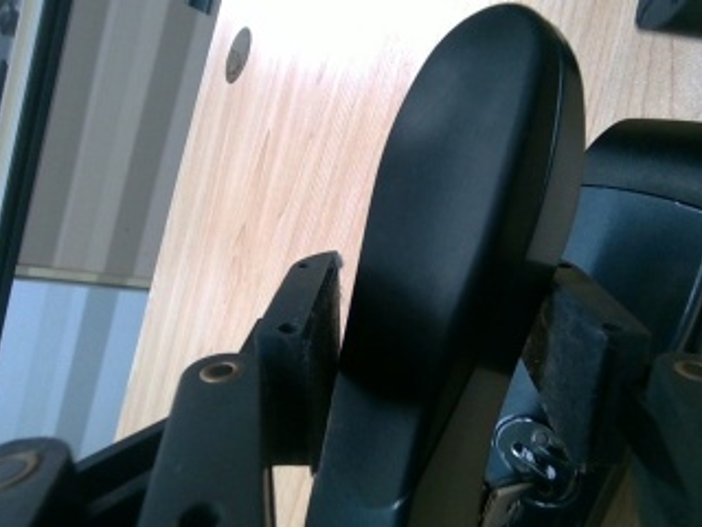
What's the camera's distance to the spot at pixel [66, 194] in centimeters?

132.7

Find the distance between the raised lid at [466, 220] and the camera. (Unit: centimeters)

6.9

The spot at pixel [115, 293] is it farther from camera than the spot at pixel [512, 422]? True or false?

true

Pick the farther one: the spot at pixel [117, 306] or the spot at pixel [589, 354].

spot at pixel [117, 306]

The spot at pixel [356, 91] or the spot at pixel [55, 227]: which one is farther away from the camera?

spot at pixel [55, 227]

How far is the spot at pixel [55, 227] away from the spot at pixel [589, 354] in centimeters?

150.2

